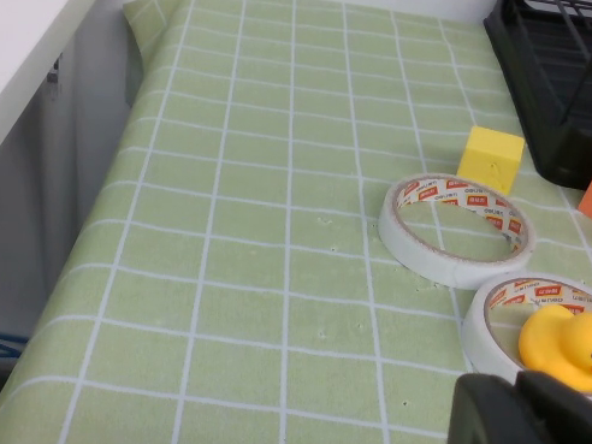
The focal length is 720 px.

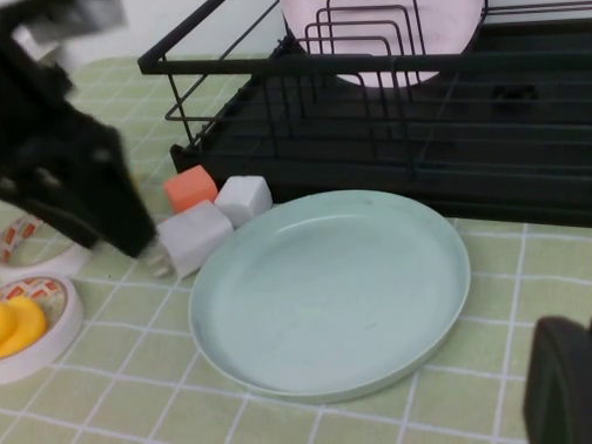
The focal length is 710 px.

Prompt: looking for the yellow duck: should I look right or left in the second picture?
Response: left

